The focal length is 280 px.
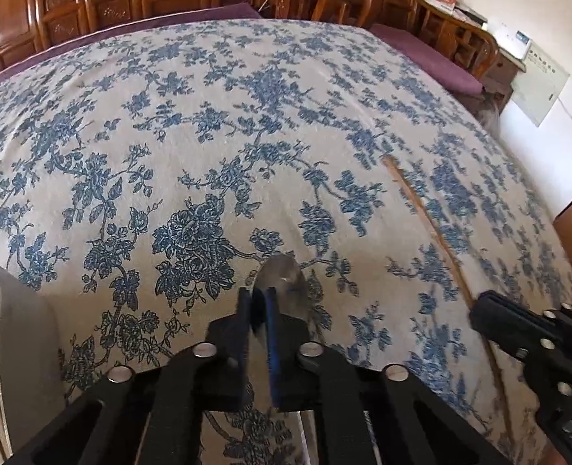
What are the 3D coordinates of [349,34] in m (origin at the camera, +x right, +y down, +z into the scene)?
(0.139, -0.391, 0.436)

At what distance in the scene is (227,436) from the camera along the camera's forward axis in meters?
0.10

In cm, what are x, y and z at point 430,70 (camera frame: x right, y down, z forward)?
(47.7, -50.7, 68.0)

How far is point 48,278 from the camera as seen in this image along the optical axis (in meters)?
0.12

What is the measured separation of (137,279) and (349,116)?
23.5 centimetres

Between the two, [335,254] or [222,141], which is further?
[222,141]

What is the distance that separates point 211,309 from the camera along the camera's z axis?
0.453ft

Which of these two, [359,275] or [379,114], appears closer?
[359,275]

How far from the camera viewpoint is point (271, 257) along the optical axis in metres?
0.15

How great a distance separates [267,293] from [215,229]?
0.217 feet

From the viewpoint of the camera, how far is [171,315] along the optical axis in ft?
0.43

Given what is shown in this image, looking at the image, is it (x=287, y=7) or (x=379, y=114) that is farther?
(x=287, y=7)

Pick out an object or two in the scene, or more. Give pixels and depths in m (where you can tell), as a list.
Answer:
- grey utensil tray (11, 317)
- chopstick (426, 219): 0.199 m
- metal spoon (283, 281): 0.127 m

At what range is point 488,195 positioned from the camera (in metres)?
0.24

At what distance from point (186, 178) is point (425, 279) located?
0.18 meters

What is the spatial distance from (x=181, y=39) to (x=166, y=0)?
2.409 ft

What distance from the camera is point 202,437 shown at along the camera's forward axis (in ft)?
0.34

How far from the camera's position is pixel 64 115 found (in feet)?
0.66
